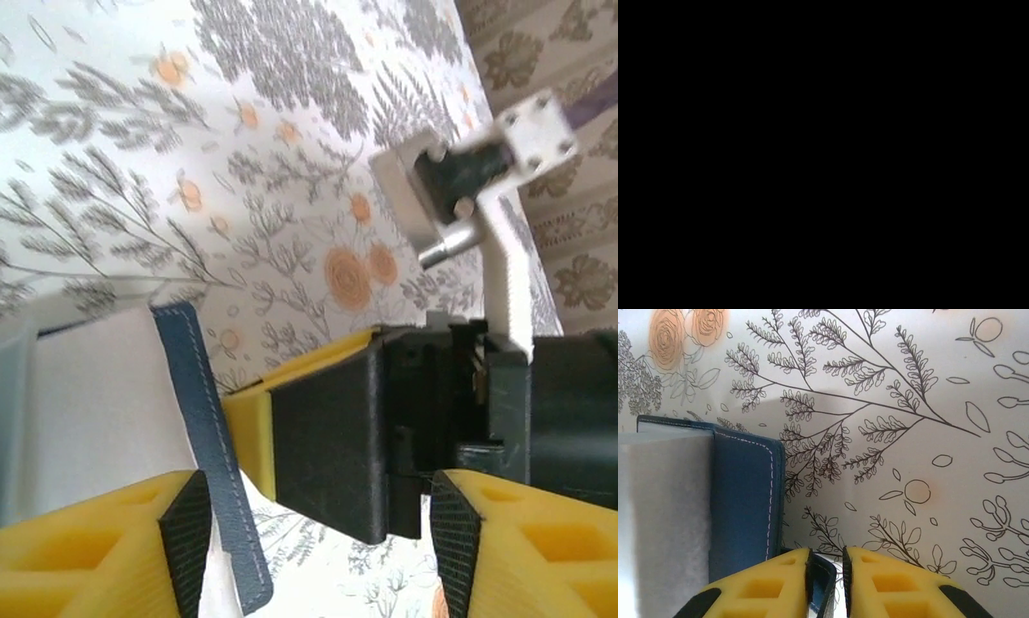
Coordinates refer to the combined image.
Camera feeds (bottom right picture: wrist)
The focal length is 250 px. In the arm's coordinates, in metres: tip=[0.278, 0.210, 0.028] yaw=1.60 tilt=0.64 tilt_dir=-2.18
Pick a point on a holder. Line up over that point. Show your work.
Holder: pixel (743, 502)
Going straight down, the gripper lands at: (846, 544)
Offset right in the picture ~ -0.026 m
Offset up in the picture ~ 0.022 m
Picture right, in the arm's axes = (cos(yaw), sin(yaw)) = (cos(1.60), sin(1.60)) = (-0.029, 1.000)
Picture up, in the arm's axes = (-sin(yaw), cos(yaw)) = (-1.000, -0.029)
Move = offset right * picture right + offset up * picture up = -0.026 * (-0.029, 1.000) + 0.022 * (-1.000, -0.029) = (-0.021, -0.027) m
Target = tip + move = (0.278, 0.210) + (-0.021, -0.027) = (0.257, 0.183) m
Distance to move = sqrt((-0.021)**2 + (-0.027)**2) = 0.034 m
Lined up before the move (within 0.02 m)? 0.034 >= 0.02, so no
